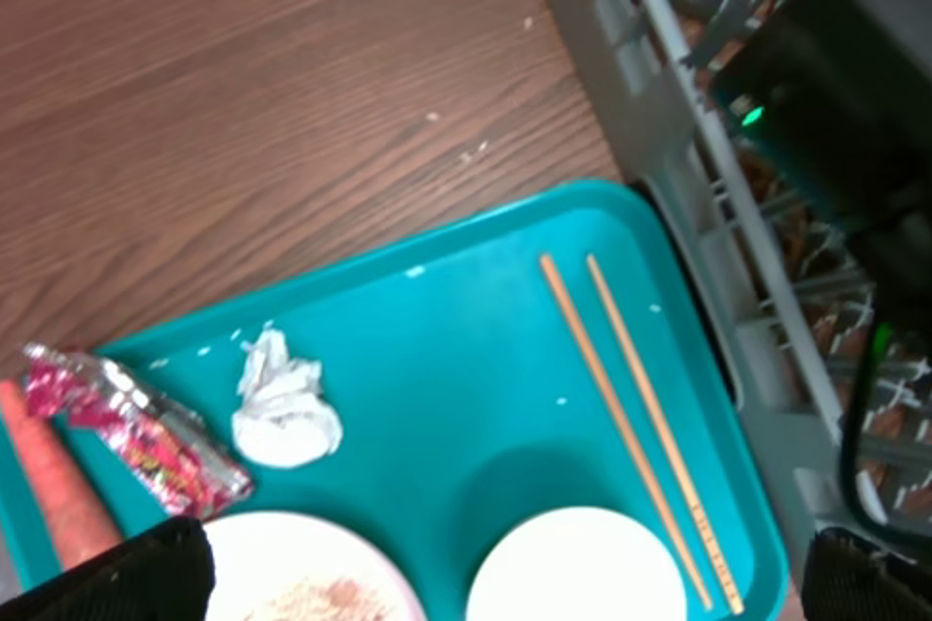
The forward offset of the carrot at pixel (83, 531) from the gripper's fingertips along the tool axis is 17.7 cm.
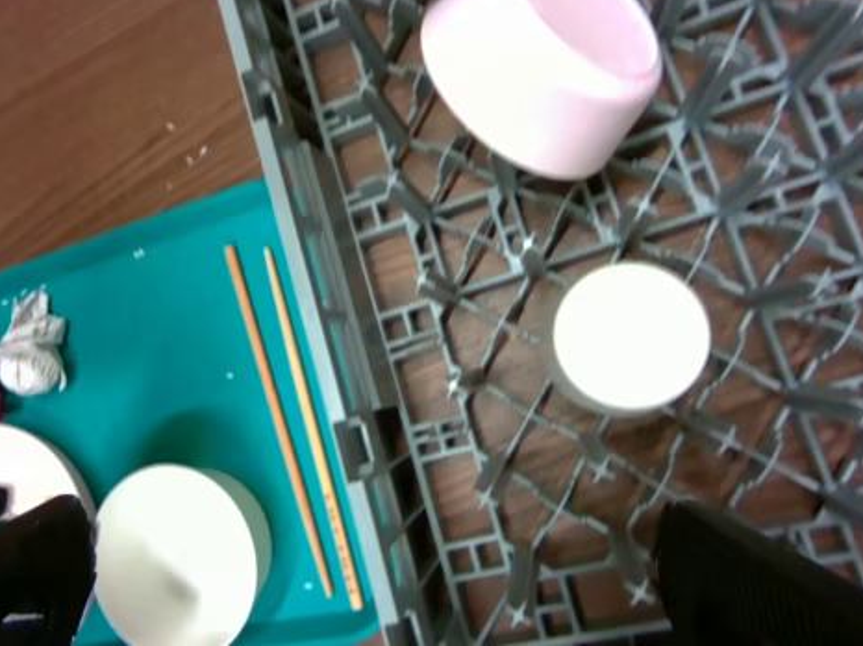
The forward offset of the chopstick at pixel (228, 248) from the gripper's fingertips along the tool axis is 32.8 cm.
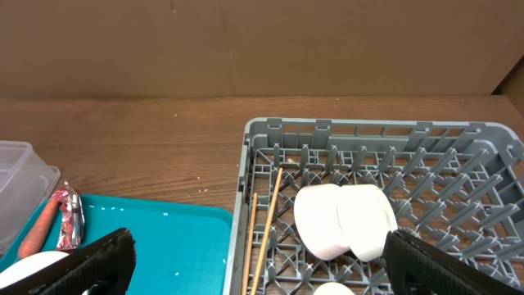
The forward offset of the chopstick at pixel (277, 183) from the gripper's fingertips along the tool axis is 29.6 cm.
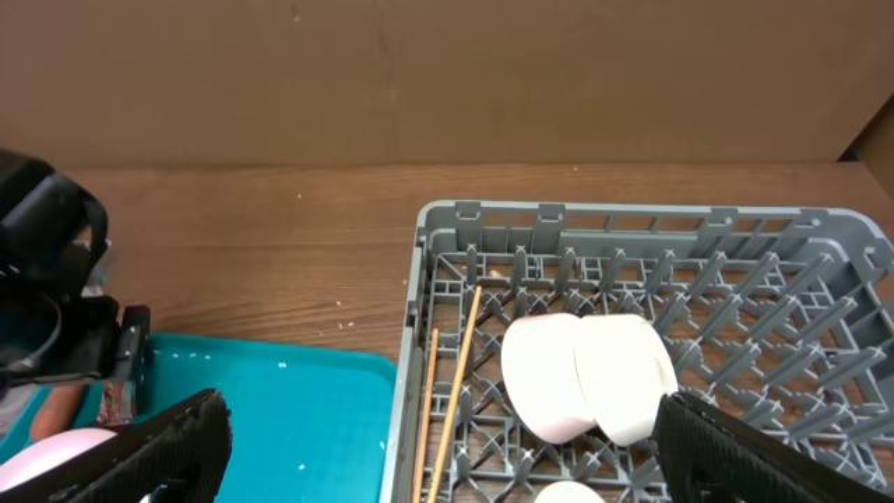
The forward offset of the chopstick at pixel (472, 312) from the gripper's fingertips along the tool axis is 30.0 cm.
